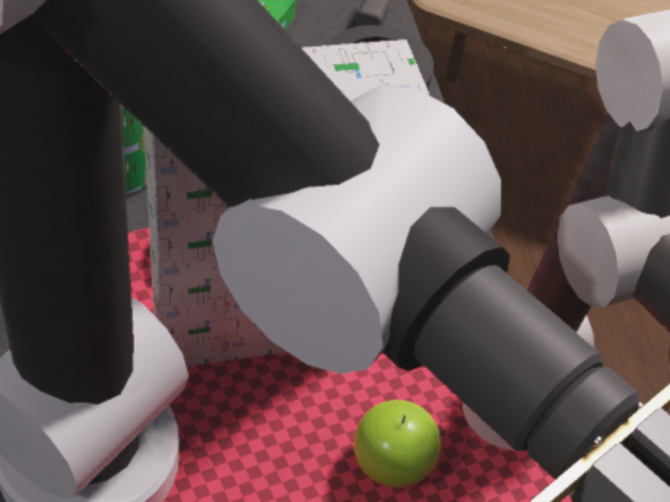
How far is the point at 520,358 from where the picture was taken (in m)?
0.52

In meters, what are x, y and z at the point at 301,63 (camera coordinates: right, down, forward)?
(-0.016, -0.089, 0.545)

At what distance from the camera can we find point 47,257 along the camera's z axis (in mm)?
646

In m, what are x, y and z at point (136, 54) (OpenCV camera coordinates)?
(-0.088, -0.087, 0.510)

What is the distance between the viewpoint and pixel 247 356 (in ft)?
3.21

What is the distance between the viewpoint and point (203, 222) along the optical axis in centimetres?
83.5

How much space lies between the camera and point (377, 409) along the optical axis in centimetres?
89.3

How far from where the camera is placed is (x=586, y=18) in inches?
76.91

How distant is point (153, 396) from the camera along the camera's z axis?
2.661ft

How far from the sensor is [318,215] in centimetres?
53.5

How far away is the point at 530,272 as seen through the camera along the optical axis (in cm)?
217.7
